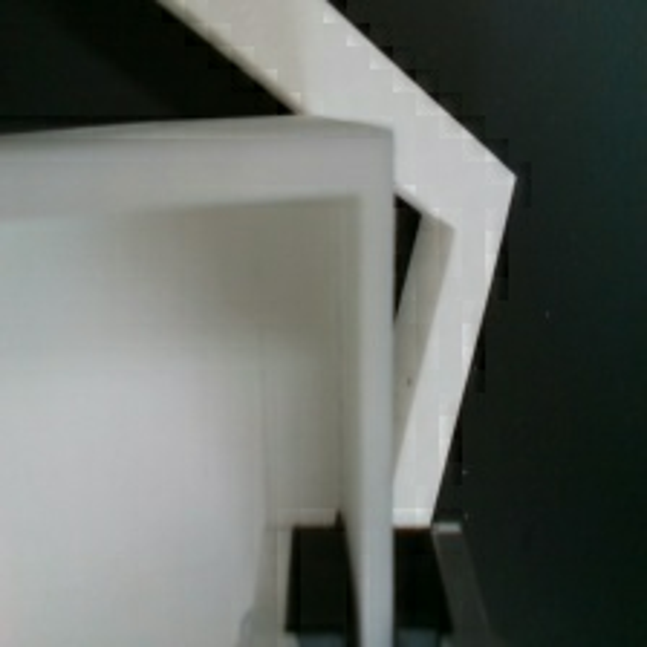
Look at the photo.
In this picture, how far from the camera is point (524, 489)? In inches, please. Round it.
Approximately 9 inches.
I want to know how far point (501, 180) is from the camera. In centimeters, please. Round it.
Approximately 18 centimeters.
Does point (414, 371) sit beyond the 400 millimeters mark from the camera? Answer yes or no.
No.
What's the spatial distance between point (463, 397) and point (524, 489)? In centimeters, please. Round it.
Approximately 5 centimeters.
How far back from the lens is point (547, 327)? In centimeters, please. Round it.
Approximately 23 centimeters.
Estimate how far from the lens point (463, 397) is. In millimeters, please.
Approximately 218 millimeters.
